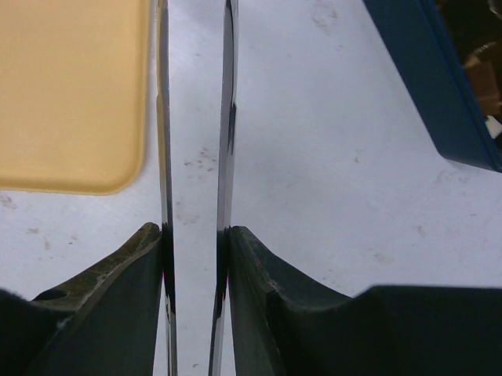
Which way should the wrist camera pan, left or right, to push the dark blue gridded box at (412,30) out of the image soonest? left
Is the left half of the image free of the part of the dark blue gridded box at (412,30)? yes
